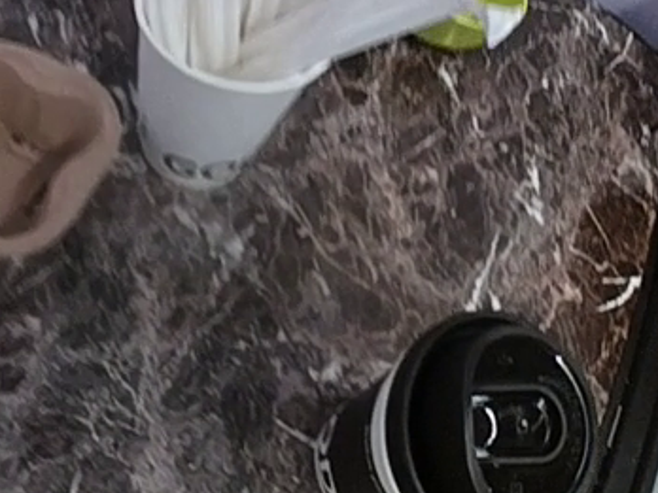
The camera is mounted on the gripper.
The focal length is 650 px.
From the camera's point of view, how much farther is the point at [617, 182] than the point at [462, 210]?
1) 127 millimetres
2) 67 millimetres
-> 2
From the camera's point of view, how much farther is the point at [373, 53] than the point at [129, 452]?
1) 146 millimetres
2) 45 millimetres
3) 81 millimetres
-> 1
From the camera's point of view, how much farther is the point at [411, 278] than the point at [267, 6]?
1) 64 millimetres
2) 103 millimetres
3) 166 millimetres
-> 2
